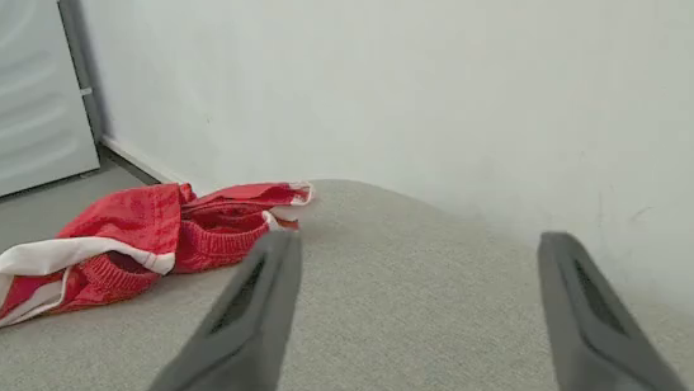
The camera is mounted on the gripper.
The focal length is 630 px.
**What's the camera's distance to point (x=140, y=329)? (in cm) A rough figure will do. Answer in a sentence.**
The z-distance from the camera to point (x=140, y=329) is 41 cm.

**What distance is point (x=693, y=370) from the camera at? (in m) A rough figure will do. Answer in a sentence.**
In camera coordinates, point (x=693, y=370) has a depth of 0.32 m.

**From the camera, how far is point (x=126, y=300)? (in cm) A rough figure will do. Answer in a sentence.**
Point (x=126, y=300) is at a depth of 45 cm.

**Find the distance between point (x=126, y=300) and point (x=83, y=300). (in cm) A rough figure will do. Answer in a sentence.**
Measured in 3D, the distance from point (x=126, y=300) to point (x=83, y=300) is 3 cm.

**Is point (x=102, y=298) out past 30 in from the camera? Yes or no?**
No

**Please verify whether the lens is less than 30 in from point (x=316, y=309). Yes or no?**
Yes

